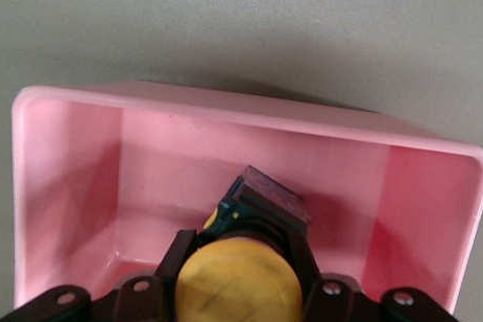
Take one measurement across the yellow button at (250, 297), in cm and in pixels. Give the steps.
Real size ≈ 3.7 cm
Edges: (175, 297), (302, 297)
Size in pixels = 302 - 175 = 127 px
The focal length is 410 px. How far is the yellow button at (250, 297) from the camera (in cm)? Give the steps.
Distance from the camera = focal length · real size / size in pixels = 410 · 3.7 / 127 = 11.9 cm
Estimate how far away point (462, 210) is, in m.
0.131
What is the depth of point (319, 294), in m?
0.113
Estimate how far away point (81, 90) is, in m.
0.120
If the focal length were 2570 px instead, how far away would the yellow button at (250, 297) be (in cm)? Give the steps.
Distance from the camera = focal length · real size / size in pixels = 2570 · 3.7 / 127 = 74.9 cm
